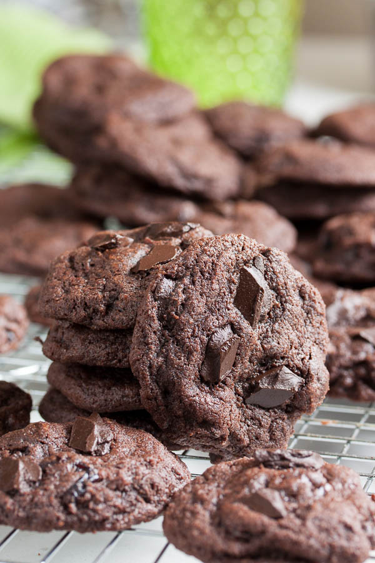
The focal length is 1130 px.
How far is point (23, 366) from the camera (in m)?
0.441
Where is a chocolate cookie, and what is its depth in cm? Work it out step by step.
Location: (229, 347)
Opposite edges: (229, 456), (231, 234)
Size in the image = √((231 - 229)² + (456 - 234)²) = 222 px
Physical size ≈ 7.0 cm
Distance = focal length · physical size / size in the image = 1130 · 7.0 / 222 = 35.6 cm
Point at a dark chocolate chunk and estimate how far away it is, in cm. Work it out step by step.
Location: (289, 459)
Opposite edges: (254, 456), (324, 461)
Size in the image = √((324 - 254)² + (461 - 456)²) = 70 px
Physical size ≈ 2.1 cm
Distance = focal length · physical size / size in the image = 1130 · 2.1 / 70 = 33.9 cm
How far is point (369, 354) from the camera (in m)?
0.424
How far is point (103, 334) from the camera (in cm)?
36.6
